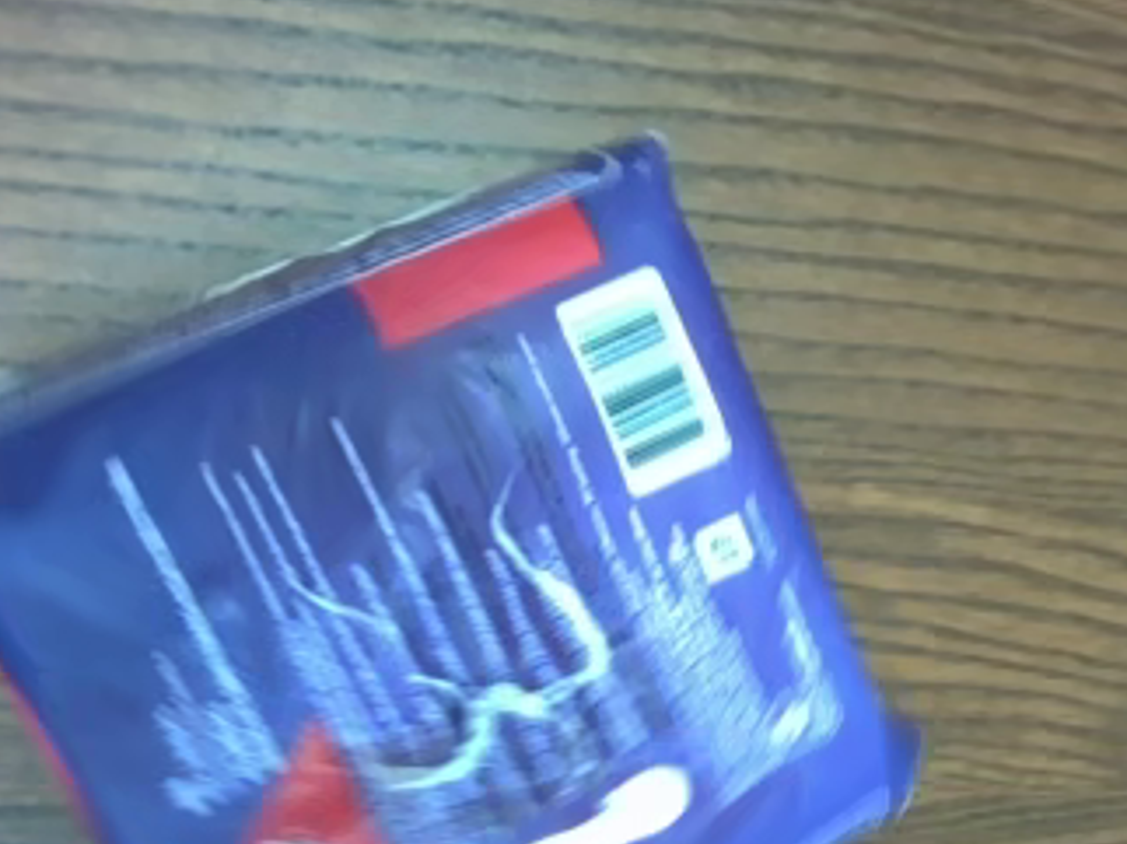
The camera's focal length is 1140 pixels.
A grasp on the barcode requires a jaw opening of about 0.018 m.
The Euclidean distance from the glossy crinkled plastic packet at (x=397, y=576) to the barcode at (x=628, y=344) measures 0.051 m.
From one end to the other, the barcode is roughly 0.033 m.
